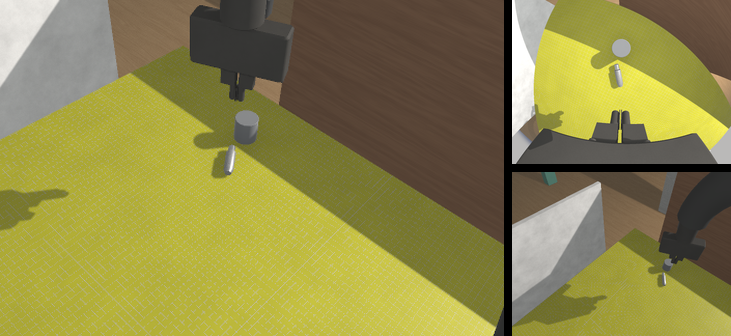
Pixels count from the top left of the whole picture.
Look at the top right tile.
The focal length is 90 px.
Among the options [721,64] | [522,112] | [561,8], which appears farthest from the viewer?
[721,64]

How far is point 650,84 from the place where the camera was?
0.747ft

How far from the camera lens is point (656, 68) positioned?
215 millimetres

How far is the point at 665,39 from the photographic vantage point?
0.192 meters

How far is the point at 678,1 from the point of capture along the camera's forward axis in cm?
31.5

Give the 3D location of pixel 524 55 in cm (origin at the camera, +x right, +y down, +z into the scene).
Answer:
(-52.8, -14.3, 28.9)

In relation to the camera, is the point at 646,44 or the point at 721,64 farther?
the point at 721,64

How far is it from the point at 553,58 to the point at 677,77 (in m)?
0.347

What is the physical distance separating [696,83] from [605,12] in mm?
325

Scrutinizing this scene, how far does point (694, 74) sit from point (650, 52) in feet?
0.522

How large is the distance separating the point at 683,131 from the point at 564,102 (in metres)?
0.473

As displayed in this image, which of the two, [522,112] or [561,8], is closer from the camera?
[561,8]

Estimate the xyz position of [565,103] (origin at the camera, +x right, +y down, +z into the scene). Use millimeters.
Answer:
(-175, 67, 249)

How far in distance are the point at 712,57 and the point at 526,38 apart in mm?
1442

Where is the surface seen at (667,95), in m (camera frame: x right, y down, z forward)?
(0.132, 0.039, 0.238)

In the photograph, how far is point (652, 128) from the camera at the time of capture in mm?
278

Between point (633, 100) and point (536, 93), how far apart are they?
1.164 feet

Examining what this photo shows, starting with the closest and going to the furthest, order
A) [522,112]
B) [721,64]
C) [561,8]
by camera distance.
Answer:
[561,8]
[522,112]
[721,64]

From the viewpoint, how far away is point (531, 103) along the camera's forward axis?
1.550ft

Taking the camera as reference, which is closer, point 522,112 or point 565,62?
point 565,62

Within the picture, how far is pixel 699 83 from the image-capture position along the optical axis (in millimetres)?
226

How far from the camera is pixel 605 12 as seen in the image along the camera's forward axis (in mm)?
173

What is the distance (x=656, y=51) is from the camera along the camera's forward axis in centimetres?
20.2
